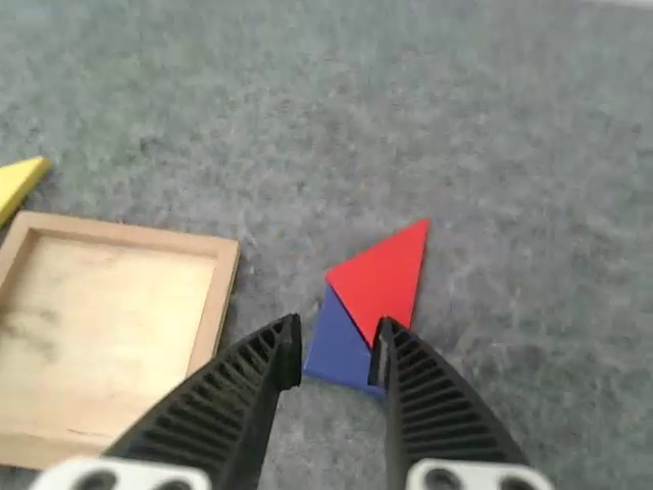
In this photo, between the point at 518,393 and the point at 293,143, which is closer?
the point at 518,393

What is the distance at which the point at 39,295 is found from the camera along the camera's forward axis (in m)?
0.241

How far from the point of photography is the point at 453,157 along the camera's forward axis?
0.940 feet

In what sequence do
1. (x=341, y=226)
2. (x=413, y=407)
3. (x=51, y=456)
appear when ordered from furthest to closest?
(x=341, y=226) > (x=51, y=456) > (x=413, y=407)

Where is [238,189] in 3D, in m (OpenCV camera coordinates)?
(-0.051, -0.031, 0.279)

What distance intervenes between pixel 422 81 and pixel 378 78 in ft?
0.100

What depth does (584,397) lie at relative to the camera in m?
0.224

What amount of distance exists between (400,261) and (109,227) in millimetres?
160

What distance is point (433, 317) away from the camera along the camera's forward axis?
241 mm

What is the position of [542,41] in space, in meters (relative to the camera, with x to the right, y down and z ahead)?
(0.158, -0.144, 0.336)

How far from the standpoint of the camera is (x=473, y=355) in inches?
8.99

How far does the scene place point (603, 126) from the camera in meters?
0.298

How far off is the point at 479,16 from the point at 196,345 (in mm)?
306

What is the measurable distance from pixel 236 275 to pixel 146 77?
166 mm

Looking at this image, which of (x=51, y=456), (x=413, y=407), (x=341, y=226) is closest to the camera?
(x=413, y=407)

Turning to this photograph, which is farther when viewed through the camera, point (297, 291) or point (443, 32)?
point (443, 32)

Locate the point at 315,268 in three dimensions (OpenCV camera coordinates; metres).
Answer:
(-0.004, 0.016, 0.254)

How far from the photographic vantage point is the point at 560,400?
0.223 metres

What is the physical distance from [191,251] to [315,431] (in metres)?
0.109

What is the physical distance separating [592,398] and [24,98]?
39.2cm

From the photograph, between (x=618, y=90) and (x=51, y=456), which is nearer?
(x=51, y=456)

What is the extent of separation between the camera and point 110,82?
322 millimetres

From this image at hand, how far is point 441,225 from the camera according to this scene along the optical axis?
265mm
